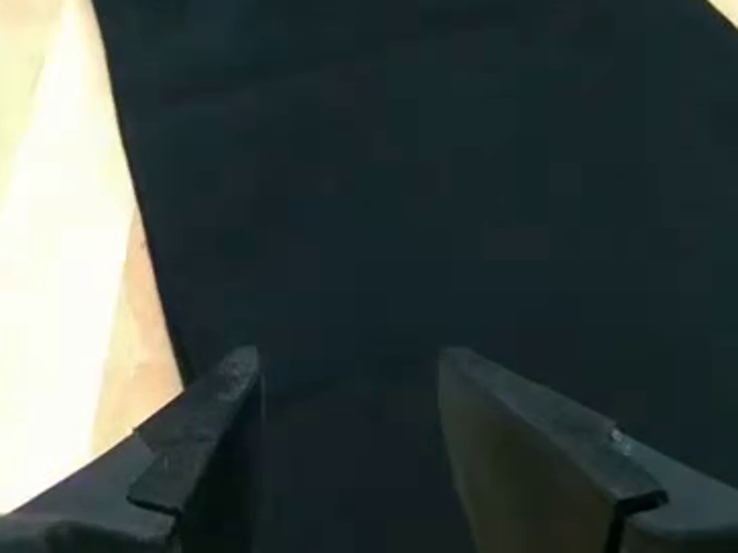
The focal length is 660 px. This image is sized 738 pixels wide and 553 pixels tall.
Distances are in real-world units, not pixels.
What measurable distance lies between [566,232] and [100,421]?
0.514 ft

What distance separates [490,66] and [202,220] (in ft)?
0.423

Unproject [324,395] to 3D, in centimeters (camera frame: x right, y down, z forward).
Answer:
(-1.4, 3.5, 19.2)

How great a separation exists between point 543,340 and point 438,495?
0.056 m

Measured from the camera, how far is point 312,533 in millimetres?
171

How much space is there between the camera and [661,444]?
0.187 m

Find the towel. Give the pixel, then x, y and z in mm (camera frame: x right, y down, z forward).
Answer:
[493, 169], at (42, -37, 235)

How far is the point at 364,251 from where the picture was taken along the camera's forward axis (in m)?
0.215

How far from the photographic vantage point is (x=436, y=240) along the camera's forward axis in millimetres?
219

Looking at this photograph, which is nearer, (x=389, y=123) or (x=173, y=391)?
(x=173, y=391)

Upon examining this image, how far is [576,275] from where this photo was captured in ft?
0.705

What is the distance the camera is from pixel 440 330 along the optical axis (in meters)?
0.202

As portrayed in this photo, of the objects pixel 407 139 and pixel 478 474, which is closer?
pixel 478 474

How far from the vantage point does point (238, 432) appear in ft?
0.261

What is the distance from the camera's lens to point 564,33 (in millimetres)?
274

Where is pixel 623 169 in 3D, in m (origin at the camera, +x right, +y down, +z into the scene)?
(0.087, -0.037, 0.238)

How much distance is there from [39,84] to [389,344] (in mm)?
173

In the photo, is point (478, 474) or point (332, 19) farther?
point (332, 19)
